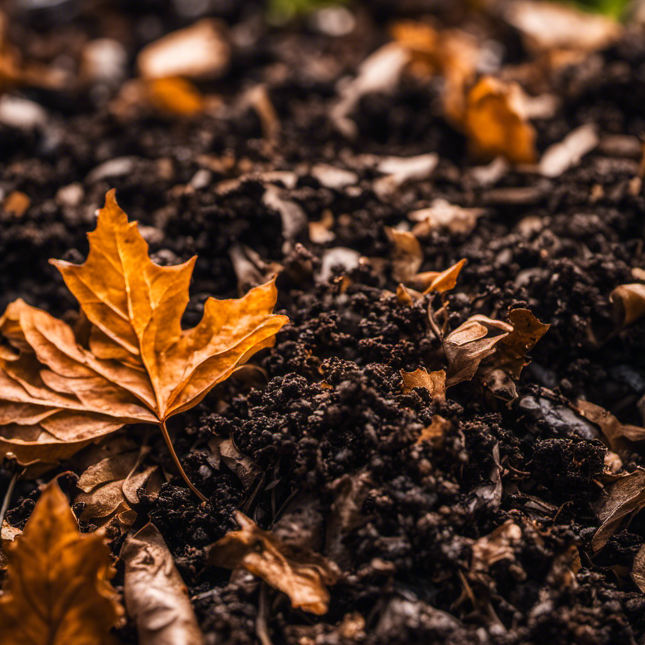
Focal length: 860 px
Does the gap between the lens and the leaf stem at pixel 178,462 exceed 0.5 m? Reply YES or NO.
NO
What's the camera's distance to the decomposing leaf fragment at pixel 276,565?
0.221 m
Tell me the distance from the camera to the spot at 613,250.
0.291 m
